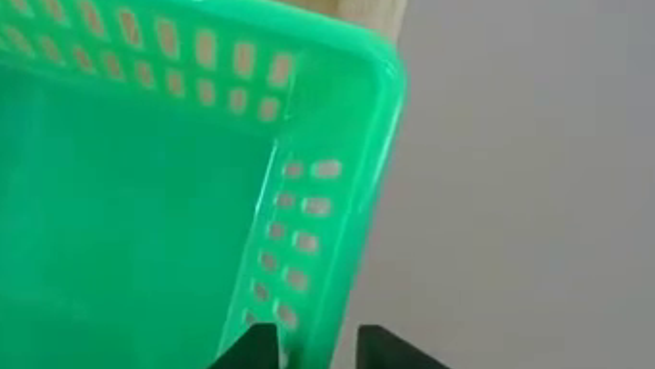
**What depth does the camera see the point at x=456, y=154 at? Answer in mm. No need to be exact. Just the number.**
328

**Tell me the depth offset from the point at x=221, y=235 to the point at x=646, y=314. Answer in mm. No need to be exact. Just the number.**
179

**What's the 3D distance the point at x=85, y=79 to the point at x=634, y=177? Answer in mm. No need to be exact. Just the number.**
288

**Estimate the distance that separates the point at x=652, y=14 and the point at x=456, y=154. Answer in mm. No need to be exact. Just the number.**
122

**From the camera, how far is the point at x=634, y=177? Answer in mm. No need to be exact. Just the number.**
340

